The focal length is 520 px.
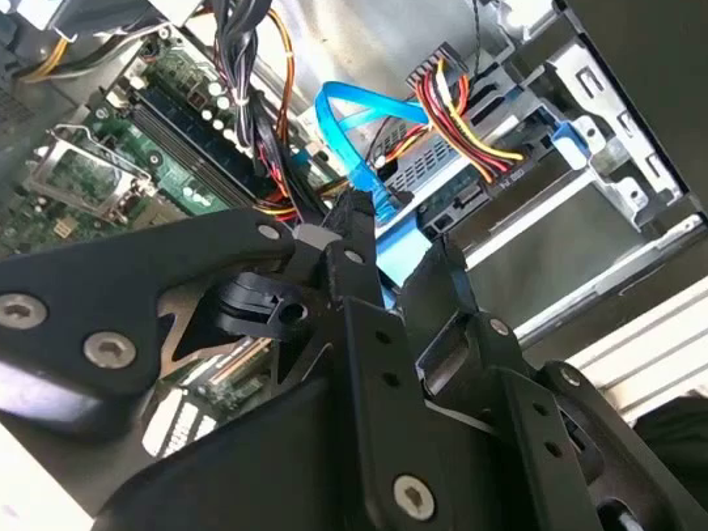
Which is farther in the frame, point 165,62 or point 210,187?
point 210,187

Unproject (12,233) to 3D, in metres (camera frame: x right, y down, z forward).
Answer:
(-0.263, -0.025, 0.400)

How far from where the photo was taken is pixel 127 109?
33.2 centimetres

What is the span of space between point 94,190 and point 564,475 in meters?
0.379

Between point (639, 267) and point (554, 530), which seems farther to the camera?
point (639, 267)

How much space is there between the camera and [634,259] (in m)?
0.223

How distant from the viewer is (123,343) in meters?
0.069

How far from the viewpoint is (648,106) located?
0.601 ft

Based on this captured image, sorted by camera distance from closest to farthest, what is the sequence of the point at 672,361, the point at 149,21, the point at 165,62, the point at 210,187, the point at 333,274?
the point at 333,274
the point at 149,21
the point at 165,62
the point at 210,187
the point at 672,361

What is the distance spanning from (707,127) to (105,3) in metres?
0.243

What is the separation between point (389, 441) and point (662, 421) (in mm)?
853

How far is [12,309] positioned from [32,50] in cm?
34.9

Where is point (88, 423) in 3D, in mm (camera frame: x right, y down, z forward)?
(-33, 19, 64)

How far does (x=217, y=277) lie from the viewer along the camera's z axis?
0.322 ft

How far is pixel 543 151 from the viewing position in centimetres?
21.5

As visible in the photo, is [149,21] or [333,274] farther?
[149,21]

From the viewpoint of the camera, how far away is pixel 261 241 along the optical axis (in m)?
0.109

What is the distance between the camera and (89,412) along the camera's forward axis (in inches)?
2.48

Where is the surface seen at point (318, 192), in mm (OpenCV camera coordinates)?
(-21, -44, 318)

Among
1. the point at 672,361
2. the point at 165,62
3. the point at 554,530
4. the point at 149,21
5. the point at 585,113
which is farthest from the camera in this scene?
the point at 672,361

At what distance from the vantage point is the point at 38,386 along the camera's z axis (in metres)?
0.061

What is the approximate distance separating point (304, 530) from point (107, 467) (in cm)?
2.6

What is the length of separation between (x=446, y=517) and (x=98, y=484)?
0.042m
